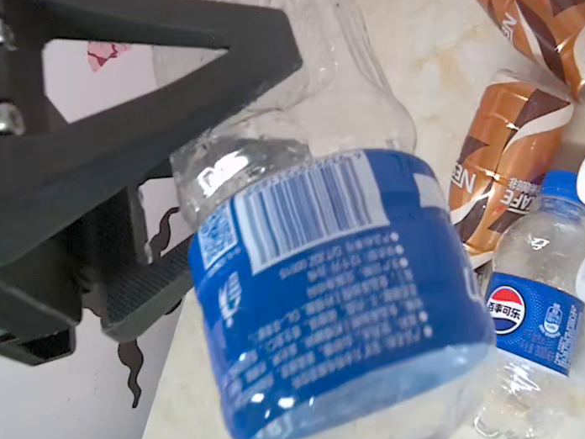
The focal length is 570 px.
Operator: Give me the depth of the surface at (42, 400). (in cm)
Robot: 71.8 centimetres.
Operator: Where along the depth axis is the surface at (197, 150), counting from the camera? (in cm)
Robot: 13.4 centimetres.
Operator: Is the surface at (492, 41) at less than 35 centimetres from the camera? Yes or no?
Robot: No.
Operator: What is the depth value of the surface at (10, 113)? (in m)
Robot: 0.118 metres.
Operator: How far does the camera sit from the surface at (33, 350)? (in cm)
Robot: 18.0 centimetres.
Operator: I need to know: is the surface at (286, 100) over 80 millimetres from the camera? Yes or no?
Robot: Yes.
